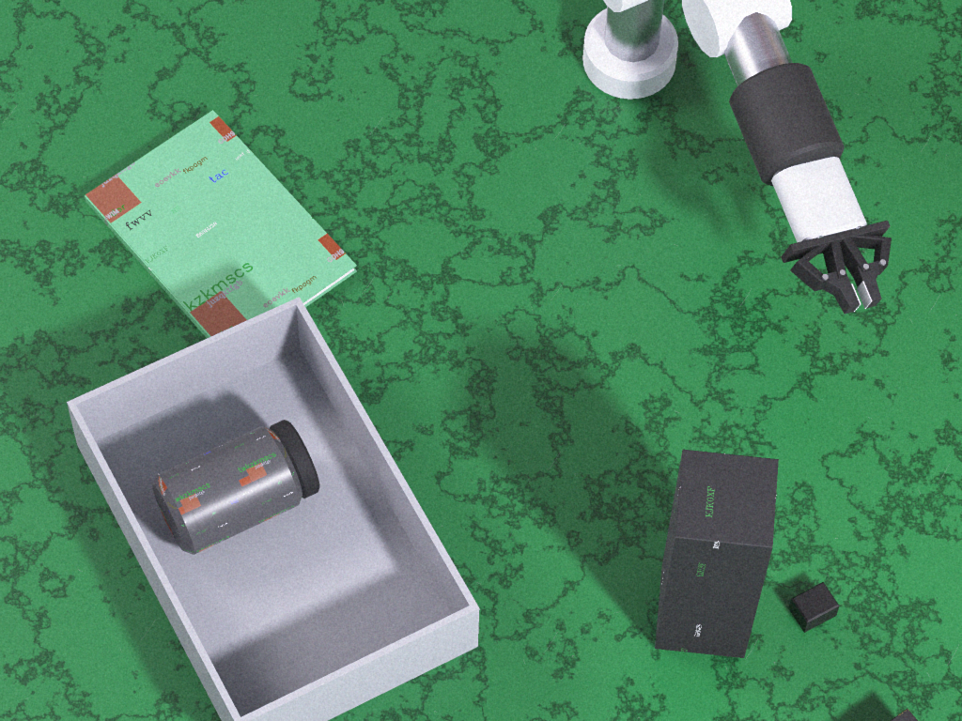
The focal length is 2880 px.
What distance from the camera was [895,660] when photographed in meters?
2.210

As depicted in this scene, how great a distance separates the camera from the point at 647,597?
2231 mm

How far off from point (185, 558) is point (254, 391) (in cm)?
15.3

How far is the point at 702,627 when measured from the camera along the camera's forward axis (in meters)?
2.164

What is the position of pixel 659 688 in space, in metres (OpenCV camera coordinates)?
(0.136, 0.250, 2.196)

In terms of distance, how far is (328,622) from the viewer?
221.4 cm

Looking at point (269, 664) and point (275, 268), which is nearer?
point (269, 664)

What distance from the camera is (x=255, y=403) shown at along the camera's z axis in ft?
7.550

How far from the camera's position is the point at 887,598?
2.234 m

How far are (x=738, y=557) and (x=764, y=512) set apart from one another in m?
0.038

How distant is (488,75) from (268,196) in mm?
223

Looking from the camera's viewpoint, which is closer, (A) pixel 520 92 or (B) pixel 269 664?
(B) pixel 269 664

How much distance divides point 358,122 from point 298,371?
24.3 cm

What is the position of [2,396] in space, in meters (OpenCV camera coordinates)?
(-0.383, 0.029, 2.304)

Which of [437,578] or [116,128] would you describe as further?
[116,128]

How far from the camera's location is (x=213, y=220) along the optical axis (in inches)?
93.38

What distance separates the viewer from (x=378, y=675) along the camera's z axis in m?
2.154
